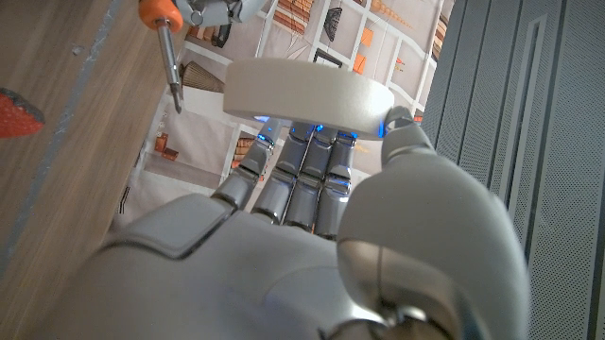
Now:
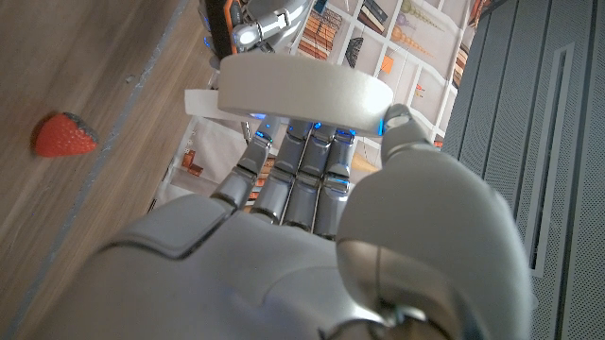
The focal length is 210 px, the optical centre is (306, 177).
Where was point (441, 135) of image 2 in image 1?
[421, 110]
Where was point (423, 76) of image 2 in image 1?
[404, 49]
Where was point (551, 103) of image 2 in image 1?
[524, 75]
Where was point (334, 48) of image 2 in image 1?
[311, 19]
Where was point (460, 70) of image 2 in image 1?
[440, 42]
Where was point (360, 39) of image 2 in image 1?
[339, 9]
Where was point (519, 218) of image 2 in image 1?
hidden
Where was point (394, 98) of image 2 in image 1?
[375, 73]
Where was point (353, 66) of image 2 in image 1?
[332, 41]
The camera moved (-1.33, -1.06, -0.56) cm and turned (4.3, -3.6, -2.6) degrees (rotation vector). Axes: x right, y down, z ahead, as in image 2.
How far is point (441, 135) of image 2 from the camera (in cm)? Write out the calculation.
In image 1: (421, 110)
Lens distortion: small
With the camera's turn undone = (421, 110) rotated by (-4.3, 3.6, 2.6) degrees = (439, 130)
Disparity in y = 130 - 135 = -5 px, too small to triangulate
Estimated depth ~ 83.2 cm
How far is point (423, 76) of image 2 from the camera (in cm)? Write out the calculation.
In image 1: (404, 49)
Lens distortion: small, but non-square pixels can throw off triangulation
Estimated depth ~ 81.2 cm
